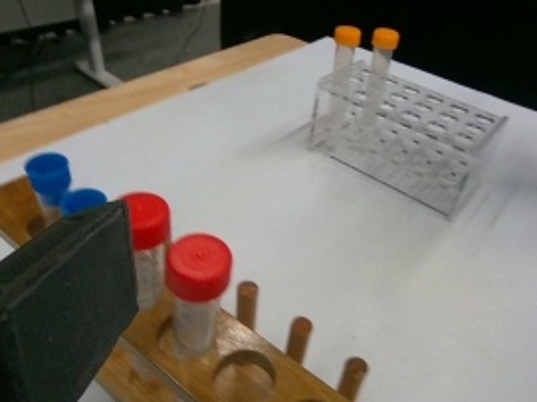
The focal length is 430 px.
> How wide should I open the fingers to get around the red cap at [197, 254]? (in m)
0.019
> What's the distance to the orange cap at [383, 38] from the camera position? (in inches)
14.3
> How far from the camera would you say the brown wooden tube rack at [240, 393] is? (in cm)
16.1
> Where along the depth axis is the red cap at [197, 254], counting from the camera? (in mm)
137
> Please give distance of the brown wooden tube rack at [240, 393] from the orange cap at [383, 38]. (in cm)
30.6
